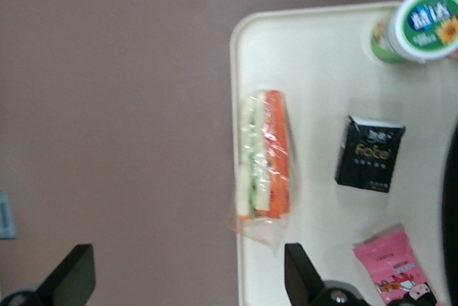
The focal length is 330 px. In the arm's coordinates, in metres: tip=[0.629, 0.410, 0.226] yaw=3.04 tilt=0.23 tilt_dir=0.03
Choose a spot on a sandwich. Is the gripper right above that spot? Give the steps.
Sandwich: pixel (263, 160)
Spot straight below the gripper: (249, 149)
Gap right in the image ~ 0.017 m
Gap up in the image ~ -0.010 m
Image right, in the arm's axes = (cos(yaw), sin(yaw)) = (cos(3.04), sin(3.04)) = (-0.995, 0.101)
Image up, in the arm's axes = (-sin(yaw), cos(yaw)) = (-0.101, -0.995)
Move = gap right * image right + gap up * image up = 0.017 * (-0.995, 0.101) + (-0.010) * (-0.101, -0.995) = (-0.016, 0.012) m
New position = tip + move = (0.629, 0.410) + (-0.016, 0.012) = (0.613, 0.422) m
Length of the move = sqrt((-0.016)**2 + 0.012**2) = 0.02000 m
Lined up (within 0.02 m)? 0.02000 >= 0.02, so no
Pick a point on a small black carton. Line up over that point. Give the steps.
Small black carton: pixel (370, 153)
Spot straight below the gripper: (249, 149)
Gap right in the image ~ 0.126 m
Gap up in the image ~ 0.003 m
Image right, in the arm's axes = (cos(yaw), sin(yaw)) = (cos(3.04), sin(3.04)) = (-0.995, 0.101)
Image up, in the arm's axes = (-sin(yaw), cos(yaw)) = (-0.101, -0.995)
Move = gap right * image right + gap up * image up = 0.126 * (-0.995, 0.101) + 0.003 * (-0.101, -0.995) = (-0.126, 0.010) m
New position = tip + move = (0.629, 0.410) + (-0.126, 0.010) = (0.503, 0.420) m
Length of the move = sqrt((-0.126)**2 + 0.010**2) = 0.126 m
Lined up already (within 0.02 m)? 0.126 >= 0.02, so no
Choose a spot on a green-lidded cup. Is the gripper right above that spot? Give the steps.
Green-lidded cup: pixel (420, 23)
Spot straight below the gripper: (249, 149)
Gap right in the image ~ 0.146 m
Gap up in the image ~ 0.120 m
Image right, in the arm's axes = (cos(yaw), sin(yaw)) = (cos(3.04), sin(3.04)) = (-0.995, 0.101)
Image up, in the arm's axes = (-sin(yaw), cos(yaw)) = (-0.101, -0.995)
Move = gap right * image right + gap up * image up = 0.146 * (-0.995, 0.101) + 0.120 * (-0.101, -0.995) = (-0.157, -0.105) m
New position = tip + move = (0.629, 0.410) + (-0.157, -0.105) = (0.472, 0.305) m
Length of the move = sqrt((-0.157)**2 + (-0.105)**2) = 0.189 m
Lined up (within 0.02 m)? 0.189 >= 0.02, so no
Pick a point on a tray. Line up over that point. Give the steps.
Tray: pixel (318, 41)
Spot straight below the gripper: (249, 149)
Gap right in the image ~ 0.074 m
Gap up in the image ~ 0.119 m
Image right, in the arm's axes = (cos(yaw), sin(yaw)) = (cos(3.04), sin(3.04)) = (-0.995, 0.101)
Image up, in the arm's axes = (-sin(yaw), cos(yaw)) = (-0.101, -0.995)
Move = gap right * image right + gap up * image up = 0.074 * (-0.995, 0.101) + 0.119 * (-0.101, -0.995) = (-0.086, -0.111) m
New position = tip + move = (0.629, 0.410) + (-0.086, -0.111) = (0.543, 0.299) m
Length of the move = sqrt((-0.086)**2 + (-0.111)**2) = 0.140 m
Lined up already (within 0.02 m)? 0.140 >= 0.02, so no
